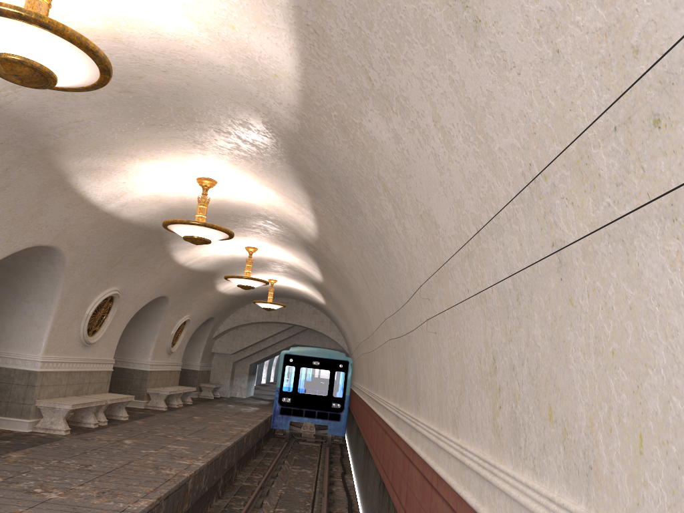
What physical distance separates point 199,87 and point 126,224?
4946mm

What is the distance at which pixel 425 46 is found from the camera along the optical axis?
7.77 ft

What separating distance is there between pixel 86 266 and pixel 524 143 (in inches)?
377

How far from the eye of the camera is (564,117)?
1586 mm

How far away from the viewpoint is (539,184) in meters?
1.85

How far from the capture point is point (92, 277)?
10528 millimetres

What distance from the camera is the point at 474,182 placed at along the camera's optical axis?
2459 mm

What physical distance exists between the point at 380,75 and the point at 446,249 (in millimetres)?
986

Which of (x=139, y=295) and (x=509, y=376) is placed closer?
(x=509, y=376)

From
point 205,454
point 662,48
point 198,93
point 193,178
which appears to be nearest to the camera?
point 662,48

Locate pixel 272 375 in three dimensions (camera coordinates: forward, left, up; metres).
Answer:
(50.31, 5.87, -10.13)

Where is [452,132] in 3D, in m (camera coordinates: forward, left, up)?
(2.51, -0.47, 0.53)

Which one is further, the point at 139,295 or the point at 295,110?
the point at 139,295

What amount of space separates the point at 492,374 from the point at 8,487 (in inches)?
220

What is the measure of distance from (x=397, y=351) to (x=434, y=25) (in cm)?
466

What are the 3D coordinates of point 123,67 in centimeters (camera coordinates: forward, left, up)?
(537, 198, 172)

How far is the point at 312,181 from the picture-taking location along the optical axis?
640 centimetres

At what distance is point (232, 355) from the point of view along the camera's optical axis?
23.9 m

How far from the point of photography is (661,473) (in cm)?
129

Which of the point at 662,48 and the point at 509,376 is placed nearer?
the point at 662,48

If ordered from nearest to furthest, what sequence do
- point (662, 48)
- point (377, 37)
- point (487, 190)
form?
point (662, 48), point (487, 190), point (377, 37)

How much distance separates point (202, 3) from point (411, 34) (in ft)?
7.13

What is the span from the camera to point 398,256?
486 cm
